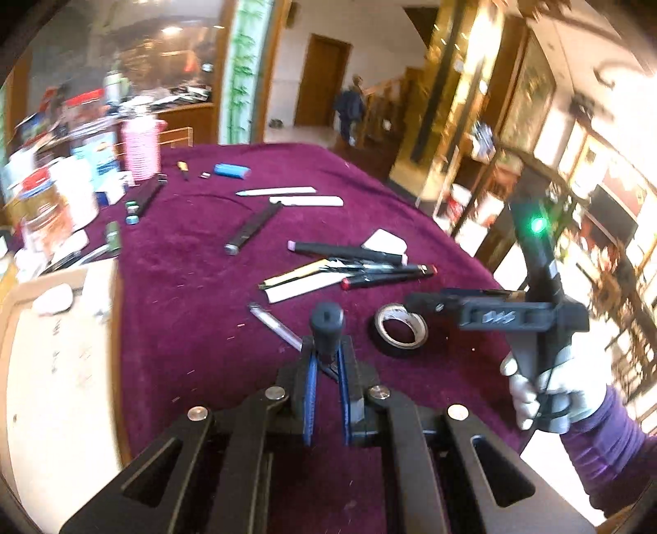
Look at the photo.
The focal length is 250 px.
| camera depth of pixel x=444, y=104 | 157.6 cm |
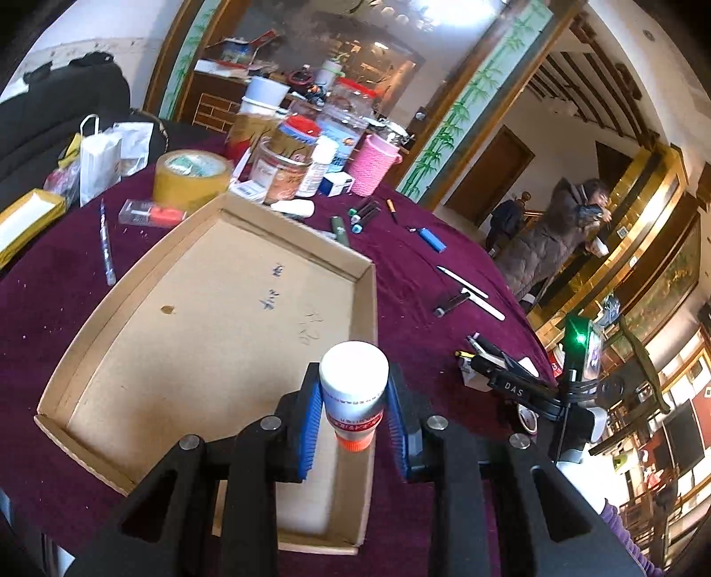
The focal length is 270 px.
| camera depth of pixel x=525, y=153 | 387.8 cm |
